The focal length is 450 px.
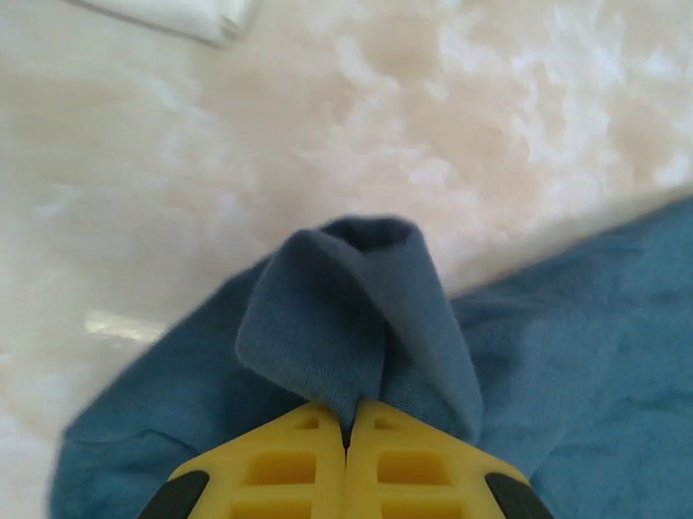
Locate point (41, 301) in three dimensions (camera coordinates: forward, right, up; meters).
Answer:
(0.163, -0.114, -0.016)

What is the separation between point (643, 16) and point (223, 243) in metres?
0.25

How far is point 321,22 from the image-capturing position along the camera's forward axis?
0.648 ft

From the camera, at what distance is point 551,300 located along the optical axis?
191 millimetres

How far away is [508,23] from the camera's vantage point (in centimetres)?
21.7

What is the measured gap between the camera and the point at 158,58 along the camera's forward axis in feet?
0.59

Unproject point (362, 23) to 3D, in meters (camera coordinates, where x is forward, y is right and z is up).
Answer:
(0.201, 0.007, 0.107)

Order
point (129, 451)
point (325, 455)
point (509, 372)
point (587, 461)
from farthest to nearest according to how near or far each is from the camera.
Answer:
point (587, 461)
point (509, 372)
point (129, 451)
point (325, 455)

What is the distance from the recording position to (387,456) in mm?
71

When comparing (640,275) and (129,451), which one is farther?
(640,275)

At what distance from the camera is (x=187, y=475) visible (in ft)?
0.20

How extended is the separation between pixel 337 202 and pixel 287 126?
0.04m

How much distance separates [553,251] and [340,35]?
0.457ft

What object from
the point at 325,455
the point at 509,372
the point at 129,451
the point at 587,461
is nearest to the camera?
the point at 325,455

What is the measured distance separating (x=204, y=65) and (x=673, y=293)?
23.9 centimetres

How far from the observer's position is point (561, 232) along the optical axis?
0.21m

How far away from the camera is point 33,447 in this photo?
0.16 m

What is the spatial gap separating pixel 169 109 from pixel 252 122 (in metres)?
0.03

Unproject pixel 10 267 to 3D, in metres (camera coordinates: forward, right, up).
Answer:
(0.162, -0.125, -0.003)

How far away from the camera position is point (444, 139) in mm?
204

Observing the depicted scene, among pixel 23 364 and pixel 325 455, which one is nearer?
pixel 325 455

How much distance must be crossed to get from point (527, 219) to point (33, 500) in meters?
0.23

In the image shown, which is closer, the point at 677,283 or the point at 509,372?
the point at 509,372
